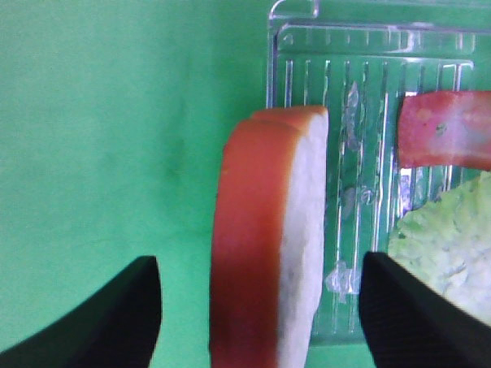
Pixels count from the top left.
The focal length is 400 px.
Relative to the claw's center line in the wrist camera, how far up or down is the bread slice at (267, 243)?
[A] down 2.0 centimetres
[B] up 2.0 centimetres
Answer: [B] up 2.0 centimetres
How far apart sideways are the gripper tips and the bread slice at (267, 243), and in what direction?
Answer: right 0.2 centimetres
depth from camera for the bread slice at (267, 243)
[A] 10.3 centimetres
[B] 3.0 centimetres
[C] 5.6 centimetres
[D] 19.0 centimetres
Answer: [A] 10.3 centimetres
